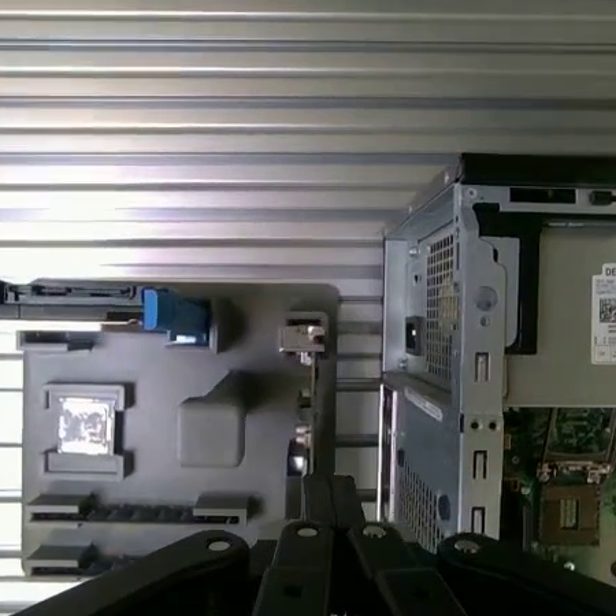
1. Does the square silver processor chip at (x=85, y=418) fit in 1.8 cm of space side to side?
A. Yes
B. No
B.
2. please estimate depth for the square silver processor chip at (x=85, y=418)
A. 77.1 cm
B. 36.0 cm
B.
